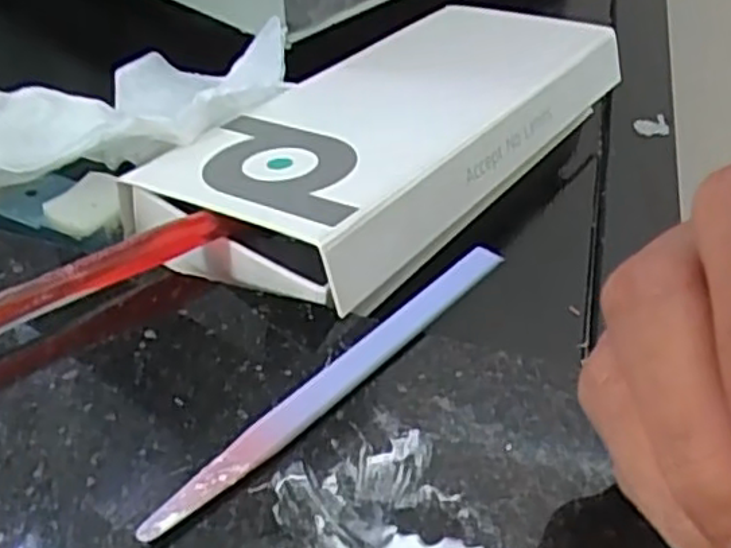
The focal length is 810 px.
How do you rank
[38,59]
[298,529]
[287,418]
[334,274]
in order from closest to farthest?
[298,529]
[287,418]
[334,274]
[38,59]

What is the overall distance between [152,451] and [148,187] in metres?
0.099

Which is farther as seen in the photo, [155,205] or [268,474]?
[155,205]

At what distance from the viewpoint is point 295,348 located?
226 millimetres

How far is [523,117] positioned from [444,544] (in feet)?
0.586

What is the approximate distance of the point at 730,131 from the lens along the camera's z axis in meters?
0.911

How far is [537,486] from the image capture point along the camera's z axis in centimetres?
19.5

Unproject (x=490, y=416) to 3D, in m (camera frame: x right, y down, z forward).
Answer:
(0.033, 0.037, 0.211)

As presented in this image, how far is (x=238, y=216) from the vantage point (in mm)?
242

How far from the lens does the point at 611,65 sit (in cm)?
35.9

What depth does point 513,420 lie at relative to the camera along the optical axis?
0.211 m

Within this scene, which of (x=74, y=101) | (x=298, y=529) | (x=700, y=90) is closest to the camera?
(x=298, y=529)

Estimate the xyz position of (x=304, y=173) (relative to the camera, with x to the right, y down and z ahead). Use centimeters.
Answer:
(-2.0, -3.3, 26.2)

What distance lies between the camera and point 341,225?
0.231 m

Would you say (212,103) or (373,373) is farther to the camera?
(212,103)

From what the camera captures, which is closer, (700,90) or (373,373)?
(373,373)

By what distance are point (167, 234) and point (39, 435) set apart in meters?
0.068

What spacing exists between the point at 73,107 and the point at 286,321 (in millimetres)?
136

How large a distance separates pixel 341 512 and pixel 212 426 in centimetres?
4.1

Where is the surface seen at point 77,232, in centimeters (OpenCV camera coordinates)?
(-9.5, -1.4, 26.8)

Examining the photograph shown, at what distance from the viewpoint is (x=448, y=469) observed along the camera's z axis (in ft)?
0.646

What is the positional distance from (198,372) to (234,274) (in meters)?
0.051

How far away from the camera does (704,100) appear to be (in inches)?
34.39
